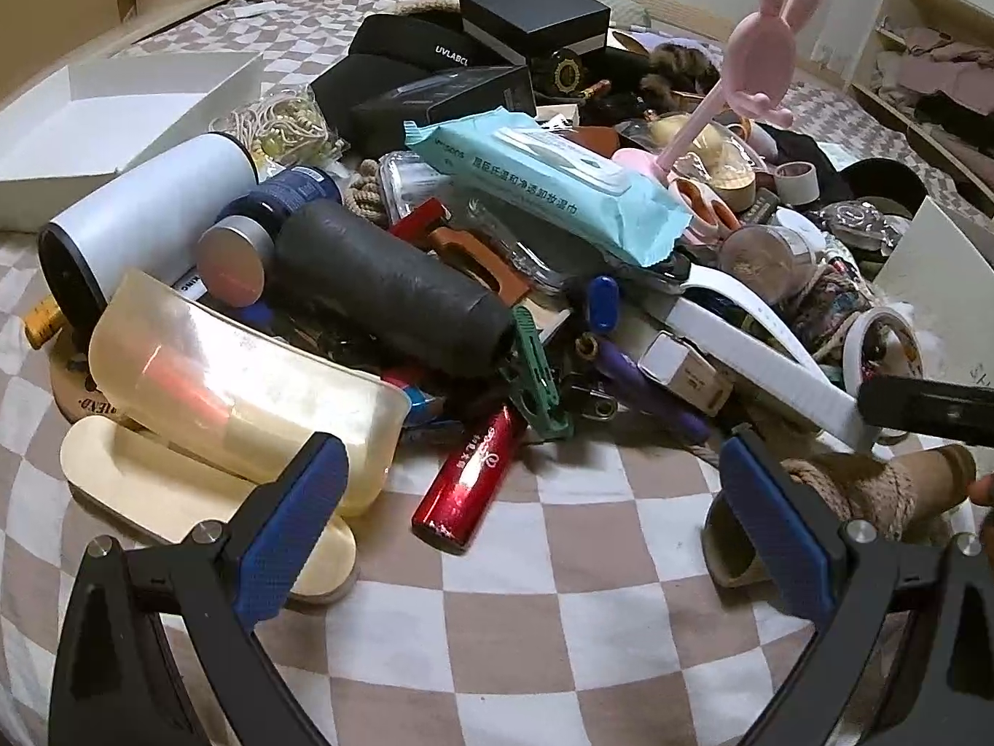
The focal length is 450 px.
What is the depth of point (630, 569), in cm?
14.4
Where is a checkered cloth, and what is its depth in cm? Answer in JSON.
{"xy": [580, 629], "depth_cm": 12.3}
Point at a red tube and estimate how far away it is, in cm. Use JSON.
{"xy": [451, 510], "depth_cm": 14.4}
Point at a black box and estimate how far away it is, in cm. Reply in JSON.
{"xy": [463, 92], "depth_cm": 25.7}
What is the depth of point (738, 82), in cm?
21.5
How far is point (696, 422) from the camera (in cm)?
18.9
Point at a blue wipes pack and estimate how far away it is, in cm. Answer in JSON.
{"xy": [499, 152], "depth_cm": 20.2}
